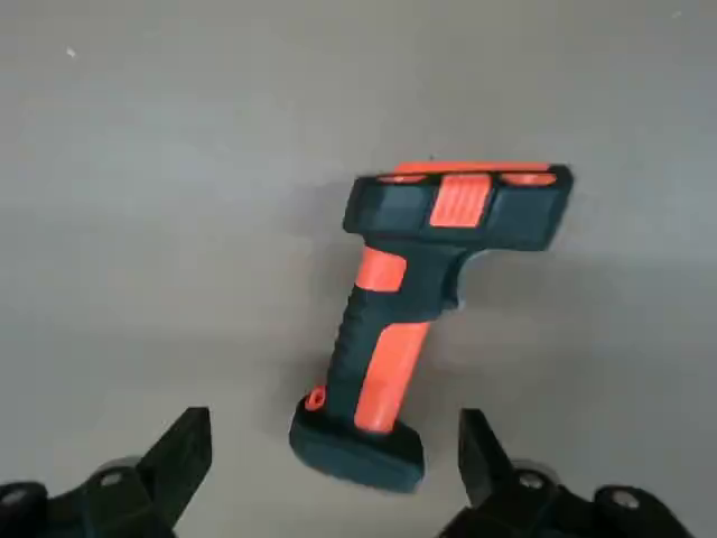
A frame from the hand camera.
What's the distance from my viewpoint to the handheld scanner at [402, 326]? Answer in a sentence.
It's about 21.4cm away.
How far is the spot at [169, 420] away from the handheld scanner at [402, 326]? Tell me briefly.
17.2cm
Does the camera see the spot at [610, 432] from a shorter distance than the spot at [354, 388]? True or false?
False.
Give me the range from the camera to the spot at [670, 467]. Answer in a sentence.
I'd say 27.0cm.
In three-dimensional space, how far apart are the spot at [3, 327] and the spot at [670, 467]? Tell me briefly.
~43.0cm
